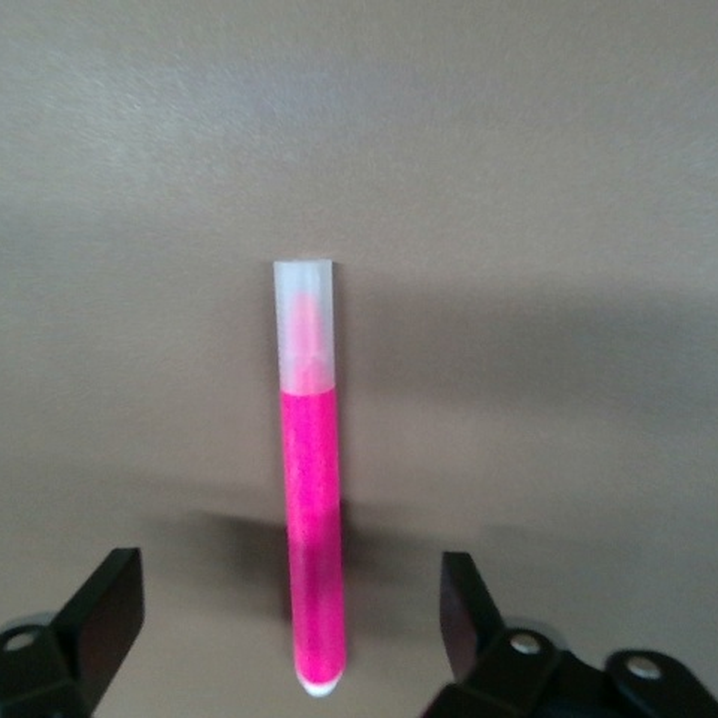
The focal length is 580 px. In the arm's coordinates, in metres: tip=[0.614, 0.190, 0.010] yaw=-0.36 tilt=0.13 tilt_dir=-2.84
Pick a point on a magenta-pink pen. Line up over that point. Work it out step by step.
Magenta-pink pen: pixel (304, 283)
Where the gripper would land: (298, 569)
Gap right in the picture ≈ 0.004 m
Gap up in the picture ≈ 0.081 m
Picture right, in the arm's axes = (cos(yaw), sin(yaw)) = (cos(-0.36), sin(-0.36)) = (0.936, -0.352)
Picture up, in the arm's axes = (-sin(yaw), cos(yaw)) = (0.352, 0.936)
Move = gap right × picture right + gap up × picture up = 0.004 × (0.936, -0.352) + 0.081 × (0.352, 0.936) = (0.032, 0.074) m
New position = tip + move = (0.614, 0.190) + (0.032, 0.074) = (0.646, 0.264) m
Length of the move = √(0.032² + 0.074²) = 0.081 m
Already lined up (within 0.02 m)? 0.081 ≥ 0.02, so no
